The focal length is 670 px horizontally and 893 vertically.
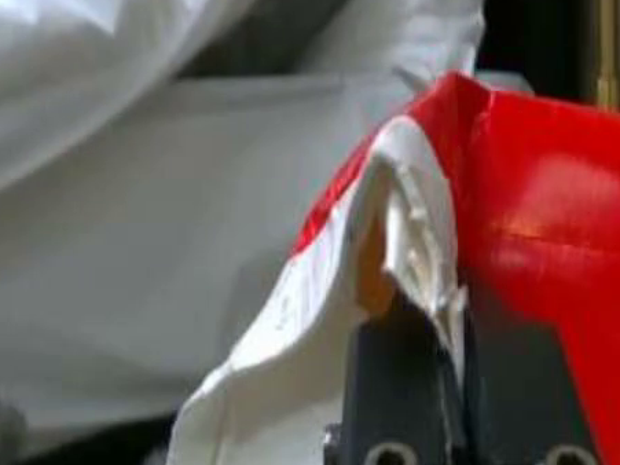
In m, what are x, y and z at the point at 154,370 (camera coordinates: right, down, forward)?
(-0.115, 0.079, 0.519)

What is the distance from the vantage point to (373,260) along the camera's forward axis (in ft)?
0.435

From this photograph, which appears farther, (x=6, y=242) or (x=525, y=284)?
(x=6, y=242)

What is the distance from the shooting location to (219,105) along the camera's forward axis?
61.8 cm

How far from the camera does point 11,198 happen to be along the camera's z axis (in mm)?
460

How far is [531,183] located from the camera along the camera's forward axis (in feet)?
0.469

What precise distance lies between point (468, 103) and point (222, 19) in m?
0.512

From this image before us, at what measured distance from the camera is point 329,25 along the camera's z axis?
0.872 meters

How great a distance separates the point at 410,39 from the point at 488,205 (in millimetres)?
713

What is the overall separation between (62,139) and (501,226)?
15.56 inches

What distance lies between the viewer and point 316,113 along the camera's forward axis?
680mm

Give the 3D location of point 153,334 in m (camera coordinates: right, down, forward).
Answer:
(-0.115, 0.058, 0.516)

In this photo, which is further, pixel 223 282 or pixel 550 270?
pixel 223 282

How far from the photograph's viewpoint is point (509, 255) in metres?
0.140

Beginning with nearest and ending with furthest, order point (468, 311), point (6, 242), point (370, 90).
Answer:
1. point (468, 311)
2. point (6, 242)
3. point (370, 90)

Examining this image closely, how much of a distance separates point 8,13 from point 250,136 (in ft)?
0.759

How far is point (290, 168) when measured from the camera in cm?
63.8

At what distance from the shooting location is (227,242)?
570 millimetres

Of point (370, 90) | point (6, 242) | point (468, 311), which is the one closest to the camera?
point (468, 311)

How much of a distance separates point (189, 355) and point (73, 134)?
147 mm

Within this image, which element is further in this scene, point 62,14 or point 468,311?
point 62,14

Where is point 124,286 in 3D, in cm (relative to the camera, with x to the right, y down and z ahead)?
(-13.2, 3.0, 50.7)

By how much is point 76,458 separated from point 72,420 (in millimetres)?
25
